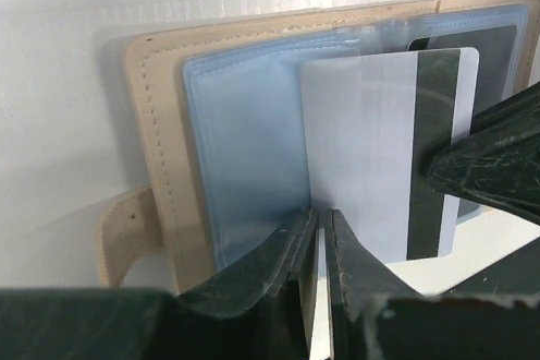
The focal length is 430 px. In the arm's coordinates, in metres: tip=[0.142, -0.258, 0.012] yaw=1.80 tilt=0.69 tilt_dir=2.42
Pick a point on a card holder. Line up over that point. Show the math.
Card holder: at (240, 152)
Going straight down, the gripper lands at: (309, 204)
Error right in the image ~ -0.026 m
Error up in the image ~ 0.031 m
Image right, in the arm's axes = (cos(yaw), sin(yaw)) = (cos(1.80), sin(1.80)) = (-0.227, 0.974)
Image up, in the arm's axes = (-sin(yaw), cos(yaw)) = (-0.974, -0.227)
Move = error right * image right + error up * image up = -0.026 * (-0.227, 0.974) + 0.031 * (-0.974, -0.227) = (-0.024, -0.032) m
Target = tip + move = (0.142, -0.258) + (-0.024, -0.032) = (0.118, -0.290) m
Distance to move = sqrt((-0.024)**2 + (-0.032)**2) = 0.040 m
Lined up already (within 0.02 m)? 0.040 >= 0.02, so no
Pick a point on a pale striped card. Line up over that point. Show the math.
Pale striped card: at (359, 152)
Going straight down, the gripper lands at: (309, 204)
Error right in the image ~ 0.013 m
Error up in the image ~ 0.023 m
Image right, in the arm's axes = (cos(yaw), sin(yaw)) = (cos(1.80), sin(1.80)) = (-0.227, 0.974)
Image up, in the arm's axes = (-sin(yaw), cos(yaw)) = (-0.974, -0.227)
Move = error right * image right + error up * image up = 0.013 * (-0.227, 0.974) + 0.023 * (-0.974, -0.227) = (-0.025, 0.007) m
Target = tip + move = (0.142, -0.258) + (-0.025, 0.007) = (0.117, -0.251) m
Distance to move = sqrt((-0.025)**2 + 0.007**2) = 0.026 m
Lined up already (within 0.02 m)? 0.026 >= 0.02, so no
